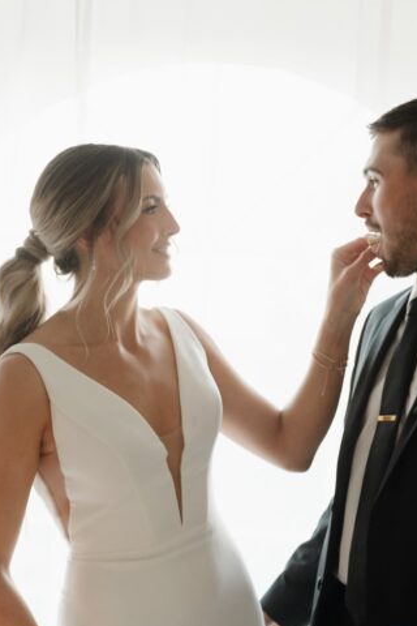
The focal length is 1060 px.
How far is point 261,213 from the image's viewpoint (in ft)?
9.96

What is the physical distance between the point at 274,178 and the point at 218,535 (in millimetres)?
1133

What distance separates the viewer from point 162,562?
2221mm

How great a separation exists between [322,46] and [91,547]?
5.28 ft

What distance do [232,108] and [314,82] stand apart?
246 millimetres

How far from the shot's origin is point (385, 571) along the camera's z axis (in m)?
1.99

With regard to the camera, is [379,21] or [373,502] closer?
[373,502]

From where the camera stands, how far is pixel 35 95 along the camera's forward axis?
10.2 ft

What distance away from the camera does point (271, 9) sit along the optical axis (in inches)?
121

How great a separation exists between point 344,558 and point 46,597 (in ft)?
3.93

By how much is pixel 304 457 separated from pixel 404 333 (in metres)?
0.58

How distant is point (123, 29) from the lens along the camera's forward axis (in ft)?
10.2

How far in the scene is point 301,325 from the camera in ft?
9.90

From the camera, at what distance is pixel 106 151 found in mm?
2338

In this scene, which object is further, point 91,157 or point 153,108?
point 153,108

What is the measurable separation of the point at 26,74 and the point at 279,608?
5.48 ft

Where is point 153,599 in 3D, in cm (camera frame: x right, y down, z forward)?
(-12, 60, 220)

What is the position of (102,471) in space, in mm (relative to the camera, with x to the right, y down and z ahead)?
(-219, 328, 2195)

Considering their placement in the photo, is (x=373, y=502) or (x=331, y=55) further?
(x=331, y=55)

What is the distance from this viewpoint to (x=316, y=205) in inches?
119

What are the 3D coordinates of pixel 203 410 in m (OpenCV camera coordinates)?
(-0.01, 0.22, 2.38)
